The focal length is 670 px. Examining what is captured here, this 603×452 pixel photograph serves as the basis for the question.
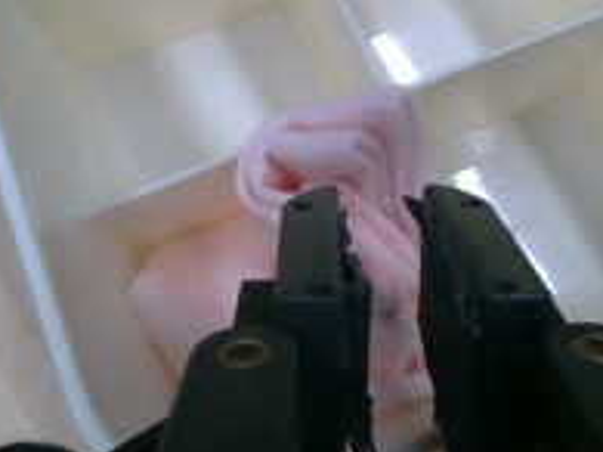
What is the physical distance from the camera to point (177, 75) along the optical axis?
0.19 metres

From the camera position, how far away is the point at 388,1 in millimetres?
193

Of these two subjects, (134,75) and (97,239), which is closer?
(97,239)

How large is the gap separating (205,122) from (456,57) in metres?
0.07

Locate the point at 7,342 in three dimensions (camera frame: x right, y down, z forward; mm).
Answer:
(-73, 29, 172)

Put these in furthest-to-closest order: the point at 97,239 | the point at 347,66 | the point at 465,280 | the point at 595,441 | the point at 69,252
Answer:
the point at 347,66 > the point at 97,239 > the point at 69,252 > the point at 465,280 > the point at 595,441

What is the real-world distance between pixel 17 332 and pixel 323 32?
10.9cm

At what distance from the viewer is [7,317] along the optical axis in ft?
0.57

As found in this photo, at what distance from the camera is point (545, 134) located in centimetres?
18.3

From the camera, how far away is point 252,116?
0.19 m

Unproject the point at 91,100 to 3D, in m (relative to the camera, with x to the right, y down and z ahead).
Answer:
(-0.058, -0.035, 0.187)

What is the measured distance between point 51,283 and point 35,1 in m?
0.09

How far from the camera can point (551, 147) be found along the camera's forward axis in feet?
0.60

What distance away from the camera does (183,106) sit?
18.6cm

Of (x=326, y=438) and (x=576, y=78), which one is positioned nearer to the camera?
(x=326, y=438)

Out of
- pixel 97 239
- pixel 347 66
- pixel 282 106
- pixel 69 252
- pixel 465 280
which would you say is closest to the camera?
pixel 465 280

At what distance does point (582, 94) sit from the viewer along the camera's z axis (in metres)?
0.18

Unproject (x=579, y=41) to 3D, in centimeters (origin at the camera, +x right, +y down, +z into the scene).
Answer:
(6.5, -4.3, 15.3)

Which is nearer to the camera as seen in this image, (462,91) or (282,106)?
(462,91)

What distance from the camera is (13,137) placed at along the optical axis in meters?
0.11

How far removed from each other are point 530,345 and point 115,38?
0.14 metres

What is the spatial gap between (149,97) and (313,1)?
0.174 feet

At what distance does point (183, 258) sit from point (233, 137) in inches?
1.94
